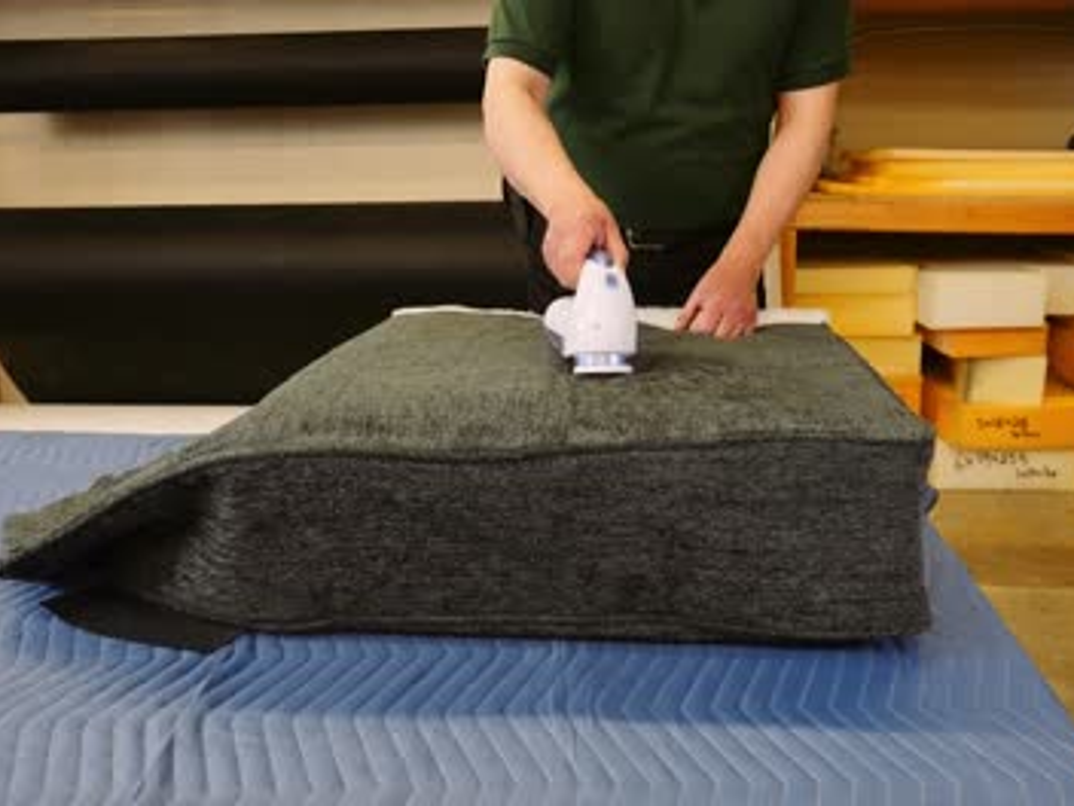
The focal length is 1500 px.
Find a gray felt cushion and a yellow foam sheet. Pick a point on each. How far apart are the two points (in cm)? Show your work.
Gray felt cushion: pixel (526, 496), depth ≈ 116.9 cm
Yellow foam sheet: pixel (980, 172), depth ≈ 249.5 cm
Offset across the image ≈ 86.2 cm
Depth offset = 249.5 - 116.9 = 132.6 cm
Total distance = √(offset across the image² + depth offset²) = √(86.2² + 132.6²) = 158.2 cm
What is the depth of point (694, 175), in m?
1.726
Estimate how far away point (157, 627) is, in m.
1.221
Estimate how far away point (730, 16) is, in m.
1.655
